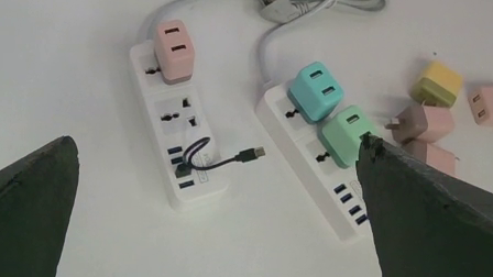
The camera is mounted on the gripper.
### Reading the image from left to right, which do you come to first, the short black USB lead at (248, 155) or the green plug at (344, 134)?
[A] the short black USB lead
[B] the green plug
A

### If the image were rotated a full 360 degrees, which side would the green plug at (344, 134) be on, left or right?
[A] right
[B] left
A

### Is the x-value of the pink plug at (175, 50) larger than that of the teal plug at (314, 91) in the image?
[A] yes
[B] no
B

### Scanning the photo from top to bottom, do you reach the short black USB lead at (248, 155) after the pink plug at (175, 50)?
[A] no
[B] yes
B

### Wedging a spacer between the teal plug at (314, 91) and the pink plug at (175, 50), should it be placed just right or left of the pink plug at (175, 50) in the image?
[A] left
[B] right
B

